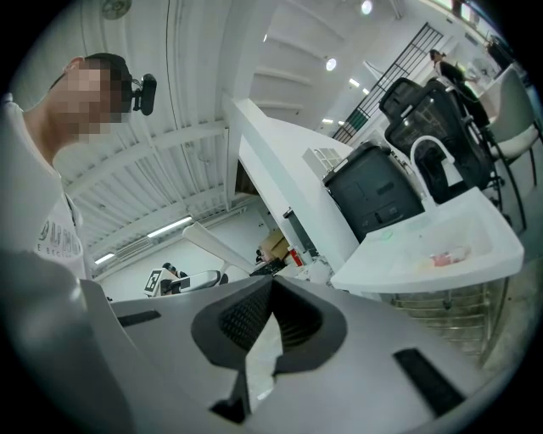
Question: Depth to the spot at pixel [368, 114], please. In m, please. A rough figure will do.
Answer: 3.4

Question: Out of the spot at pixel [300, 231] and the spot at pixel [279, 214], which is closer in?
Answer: spot at pixel [300, 231]

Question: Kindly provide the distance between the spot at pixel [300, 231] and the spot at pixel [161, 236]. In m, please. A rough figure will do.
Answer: 4.7

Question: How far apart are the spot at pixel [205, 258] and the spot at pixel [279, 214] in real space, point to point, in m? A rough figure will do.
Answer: 3.2

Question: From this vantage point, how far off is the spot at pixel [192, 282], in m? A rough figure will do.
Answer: 0.2

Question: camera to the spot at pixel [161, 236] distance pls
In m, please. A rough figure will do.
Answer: 3.6

